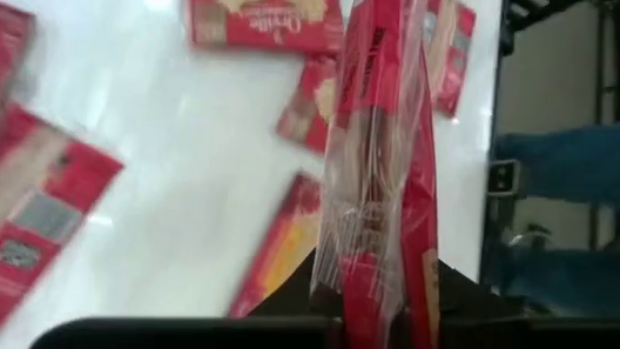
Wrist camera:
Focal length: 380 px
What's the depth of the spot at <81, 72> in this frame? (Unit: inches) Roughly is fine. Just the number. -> 13
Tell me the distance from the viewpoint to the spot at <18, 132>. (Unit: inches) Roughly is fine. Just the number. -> 11
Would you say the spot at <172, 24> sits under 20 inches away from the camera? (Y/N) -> Y
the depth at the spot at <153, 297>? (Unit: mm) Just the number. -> 320
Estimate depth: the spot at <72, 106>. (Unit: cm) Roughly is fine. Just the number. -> 31
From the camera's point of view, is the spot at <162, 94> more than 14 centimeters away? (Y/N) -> Y
